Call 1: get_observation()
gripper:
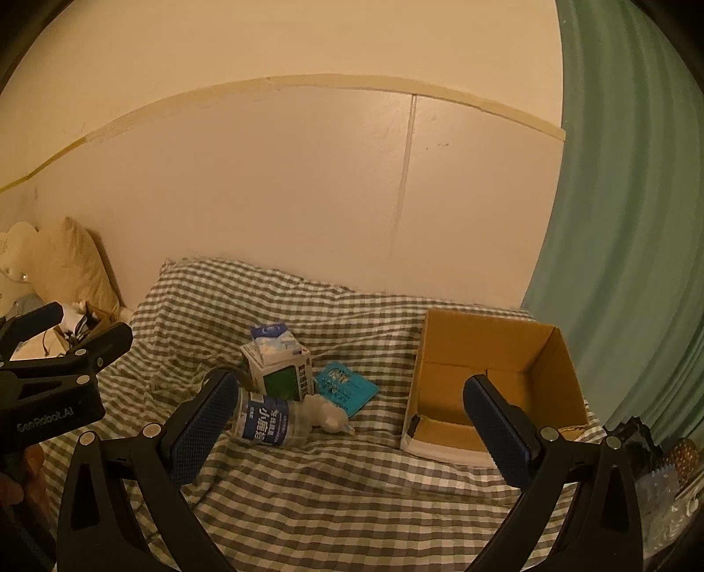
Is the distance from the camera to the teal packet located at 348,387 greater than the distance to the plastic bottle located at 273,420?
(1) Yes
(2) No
(1) Yes

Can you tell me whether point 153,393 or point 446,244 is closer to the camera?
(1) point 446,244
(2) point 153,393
(2) point 153,393

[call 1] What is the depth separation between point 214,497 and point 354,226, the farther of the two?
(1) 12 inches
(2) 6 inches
(1) 12 inches

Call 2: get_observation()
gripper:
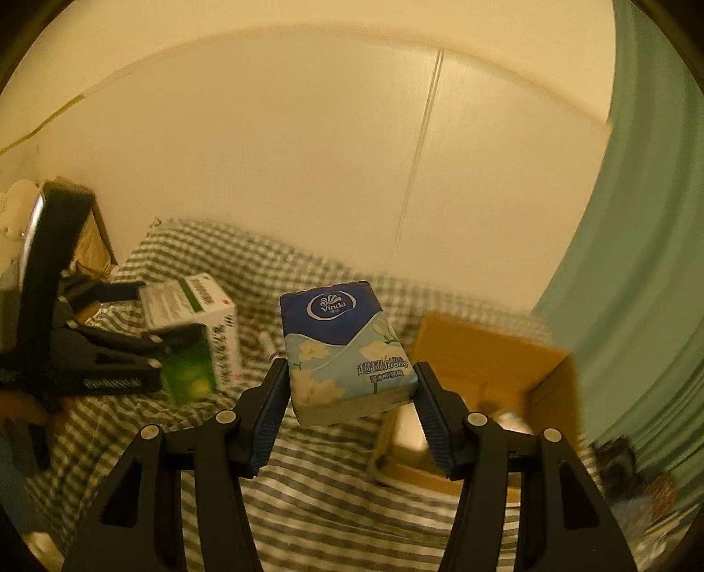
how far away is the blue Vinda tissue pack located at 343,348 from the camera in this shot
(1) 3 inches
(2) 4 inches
(2) 4 inches

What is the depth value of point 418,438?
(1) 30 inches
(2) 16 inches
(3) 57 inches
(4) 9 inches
(4) 9 inches

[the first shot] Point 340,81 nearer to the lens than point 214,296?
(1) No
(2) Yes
(2) Yes

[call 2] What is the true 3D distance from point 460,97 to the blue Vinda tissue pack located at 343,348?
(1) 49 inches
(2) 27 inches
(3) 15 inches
(3) 15 inches

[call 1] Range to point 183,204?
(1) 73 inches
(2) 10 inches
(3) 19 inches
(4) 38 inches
(3) 19 inches

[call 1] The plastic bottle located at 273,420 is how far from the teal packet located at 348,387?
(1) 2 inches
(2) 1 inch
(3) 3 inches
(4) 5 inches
(4) 5 inches

